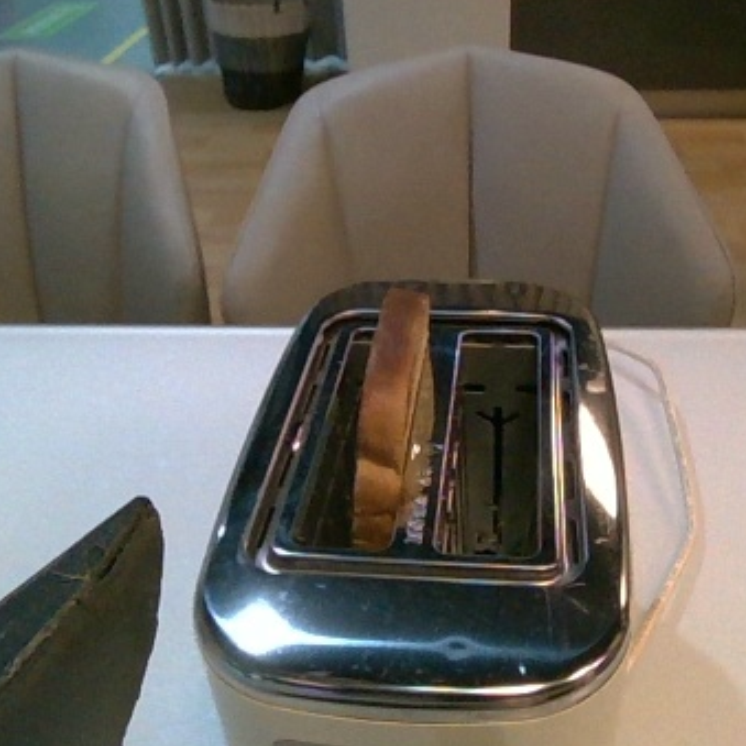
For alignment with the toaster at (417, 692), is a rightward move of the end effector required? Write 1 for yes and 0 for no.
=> 0
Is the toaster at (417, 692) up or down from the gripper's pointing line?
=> down
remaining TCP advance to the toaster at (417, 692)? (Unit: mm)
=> approx. 101 mm
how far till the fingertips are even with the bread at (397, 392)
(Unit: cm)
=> approx. 21.0 cm
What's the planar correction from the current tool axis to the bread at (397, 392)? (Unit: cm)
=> 2.9 cm to the left and 12.0 cm down
